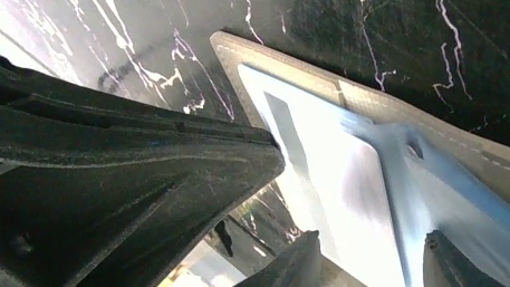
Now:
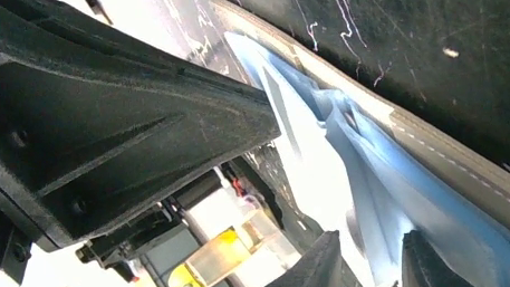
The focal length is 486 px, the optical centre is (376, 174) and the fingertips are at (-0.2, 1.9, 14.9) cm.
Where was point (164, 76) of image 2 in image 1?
[171, 139]
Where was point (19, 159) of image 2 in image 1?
[27, 265]
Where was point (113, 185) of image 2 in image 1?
[120, 262]
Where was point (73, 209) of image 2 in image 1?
out of view
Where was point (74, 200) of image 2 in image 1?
out of view
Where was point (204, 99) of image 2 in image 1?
[213, 155]
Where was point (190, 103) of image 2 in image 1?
[198, 161]
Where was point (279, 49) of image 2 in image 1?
[313, 85]
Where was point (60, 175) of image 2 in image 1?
[76, 271]
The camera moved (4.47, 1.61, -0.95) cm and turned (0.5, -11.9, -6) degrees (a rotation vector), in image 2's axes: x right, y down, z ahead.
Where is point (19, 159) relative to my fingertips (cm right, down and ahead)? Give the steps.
In image 1: (27, 265)
Lens distortion: small
With the camera's turn undone = (27, 265) rotated by (-0.5, 11.9, 6) degrees = (155, 231)
Shift in x = 155 − 19 = 136 px
Pixels from centre = 155 − 376 = -221 px
Depth = (focal length × move right − pixels from centre × move ahead) ÷ shift = (486 × 4.47 − (-221) × (-0.95)) ÷ 136 = (2172.42 − 209.95) ÷ 136 = 1962.47 ÷ 136 = 14.4 cm
Right of the camera = (x − centre x) × depth ÷ focal length = (19 − 376) × 14.4 ÷ 486 = -10.6 cm
Down from the camera = (y − centre y) × depth ÷ focal length = (159 − 174) × 14.4 ÷ 486 = -0.4 cm
Offset = (right, down, depth) − fingertips = (-10.6, -0.4, 14.4) − (-0.2, 1.9, 14.9) = (-10.4, -2.3, -0.5) cm
Between the fingers? no
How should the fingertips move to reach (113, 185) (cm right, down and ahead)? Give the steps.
In image 1: (120, 262)
Lens distortion: small
With the camera's turn undone = (120, 262) rotated by (-0.5, 11.9, 6) degrees = (230, 239)
Shift in x = 230 − 113 = 117 px
Pixels from centre = 230 − 376 = -146 px
Depth = (focal length × move right − pixels from centre × move ahead) ÷ shift = (486 × 4.47 − (-146) × (-0.95)) ÷ 117 = (2172.42 − 138.7) ÷ 117 = 2033.72 ÷ 117 = 17.4 cm
Right of the camera = (x − centre x) × depth ÷ focal length = (113 − 376) × 17.4 ÷ 486 = -9.4 cm
Down from the camera = (y − centre y) × depth ÷ focal length = (185 − 174) × 17.4 ÷ 486 = 0.4 cm
Offset = (right, down, depth) − fingertips = (-9.4, 0.4, 17.4) − (-0.2, 1.9, 14.9) = (-9.2, -1.5, 2.5) cm
Between the fingers? no
